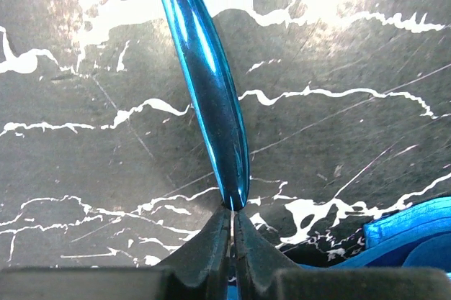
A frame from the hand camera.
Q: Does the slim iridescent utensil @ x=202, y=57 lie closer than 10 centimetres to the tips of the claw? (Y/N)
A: Y
